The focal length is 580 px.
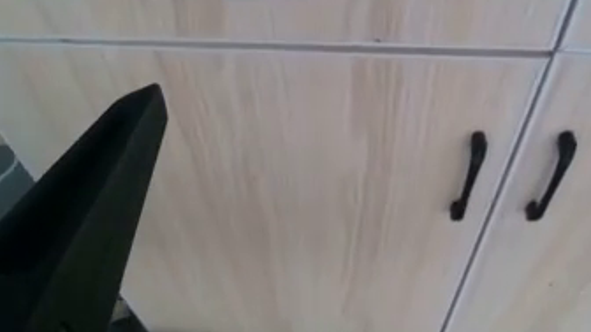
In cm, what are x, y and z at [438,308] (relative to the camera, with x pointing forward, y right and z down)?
(83.5, 20.5, 20.3)

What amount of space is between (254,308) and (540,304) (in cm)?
41.2

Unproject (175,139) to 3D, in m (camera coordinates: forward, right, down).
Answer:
(0.509, -0.102, -0.023)

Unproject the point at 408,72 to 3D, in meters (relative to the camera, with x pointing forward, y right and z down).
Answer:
(0.419, 0.083, -0.068)

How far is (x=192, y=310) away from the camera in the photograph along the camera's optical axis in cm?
90.1

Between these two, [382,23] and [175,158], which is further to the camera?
[175,158]

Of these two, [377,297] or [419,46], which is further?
[377,297]

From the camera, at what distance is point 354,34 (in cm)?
40.0

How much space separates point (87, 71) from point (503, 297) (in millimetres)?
619

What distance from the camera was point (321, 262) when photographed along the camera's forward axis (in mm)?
719

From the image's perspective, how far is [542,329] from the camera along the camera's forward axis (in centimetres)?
89.1

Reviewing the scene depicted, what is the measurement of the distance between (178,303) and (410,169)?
0.48 metres

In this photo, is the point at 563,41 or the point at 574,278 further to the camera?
the point at 574,278

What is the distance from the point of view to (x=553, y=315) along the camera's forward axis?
844mm

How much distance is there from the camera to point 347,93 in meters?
0.44

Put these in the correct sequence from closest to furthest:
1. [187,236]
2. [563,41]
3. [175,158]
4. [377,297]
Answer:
[563,41], [175,158], [187,236], [377,297]

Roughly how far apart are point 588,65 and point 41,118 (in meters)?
0.43

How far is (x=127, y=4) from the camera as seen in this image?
0.40 metres

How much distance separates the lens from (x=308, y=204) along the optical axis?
0.60 meters

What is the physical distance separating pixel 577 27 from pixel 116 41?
1.048 feet

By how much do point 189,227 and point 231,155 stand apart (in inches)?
6.35

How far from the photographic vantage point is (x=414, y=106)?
45.2 cm

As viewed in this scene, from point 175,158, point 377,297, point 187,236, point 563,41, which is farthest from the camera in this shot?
point 377,297
